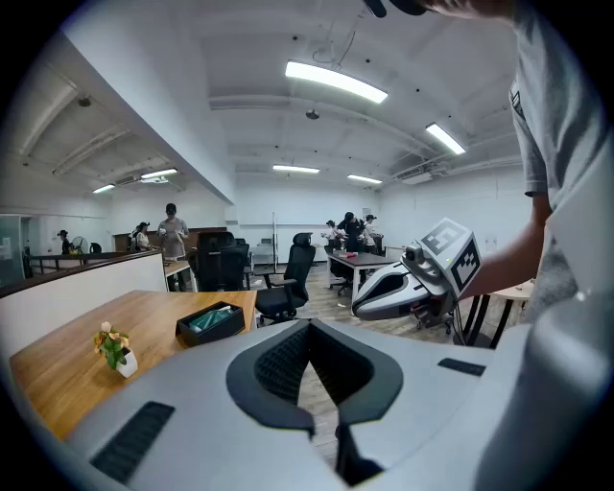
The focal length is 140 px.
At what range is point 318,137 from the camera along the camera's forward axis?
10.018 ft

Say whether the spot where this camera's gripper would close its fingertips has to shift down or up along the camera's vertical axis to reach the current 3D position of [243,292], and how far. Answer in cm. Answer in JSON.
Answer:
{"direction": "down", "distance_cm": 25.3}

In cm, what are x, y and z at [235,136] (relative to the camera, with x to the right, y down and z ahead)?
(-171.3, -263.5, 276.1)

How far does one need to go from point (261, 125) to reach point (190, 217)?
3748 millimetres

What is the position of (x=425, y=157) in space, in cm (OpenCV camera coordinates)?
(325.5, -244.7, 294.2)

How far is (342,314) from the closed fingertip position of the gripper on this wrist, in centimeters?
210.9

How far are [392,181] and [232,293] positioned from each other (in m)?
6.326

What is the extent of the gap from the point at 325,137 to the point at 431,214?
3822 millimetres

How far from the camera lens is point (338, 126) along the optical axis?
2.602 metres

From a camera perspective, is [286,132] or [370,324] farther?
[286,132]

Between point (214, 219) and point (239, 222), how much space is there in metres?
0.900

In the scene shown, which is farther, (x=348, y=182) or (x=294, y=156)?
(x=348, y=182)

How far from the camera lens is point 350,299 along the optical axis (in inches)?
93.86

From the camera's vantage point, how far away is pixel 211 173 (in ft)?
7.747

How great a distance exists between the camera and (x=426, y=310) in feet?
0.565

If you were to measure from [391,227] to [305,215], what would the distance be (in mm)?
3354

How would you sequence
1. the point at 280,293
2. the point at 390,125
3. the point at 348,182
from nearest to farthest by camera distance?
the point at 280,293
the point at 390,125
the point at 348,182

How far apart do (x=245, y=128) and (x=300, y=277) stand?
134.11 inches

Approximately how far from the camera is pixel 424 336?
123.6 cm

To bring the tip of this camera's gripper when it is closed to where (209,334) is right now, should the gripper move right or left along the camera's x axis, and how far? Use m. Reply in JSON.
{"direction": "left", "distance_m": 0.308}

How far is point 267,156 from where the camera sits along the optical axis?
3.629 m

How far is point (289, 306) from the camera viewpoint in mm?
1351

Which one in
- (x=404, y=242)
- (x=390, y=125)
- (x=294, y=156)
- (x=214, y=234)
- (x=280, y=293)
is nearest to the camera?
(x=214, y=234)

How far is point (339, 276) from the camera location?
8.922 ft

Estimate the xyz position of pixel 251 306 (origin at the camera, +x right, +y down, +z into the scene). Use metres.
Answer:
(-0.295, 0.321, 0.713)

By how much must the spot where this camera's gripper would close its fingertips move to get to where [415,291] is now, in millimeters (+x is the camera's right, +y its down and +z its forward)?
(137, 6, 52)

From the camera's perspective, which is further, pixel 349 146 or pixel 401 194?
pixel 401 194
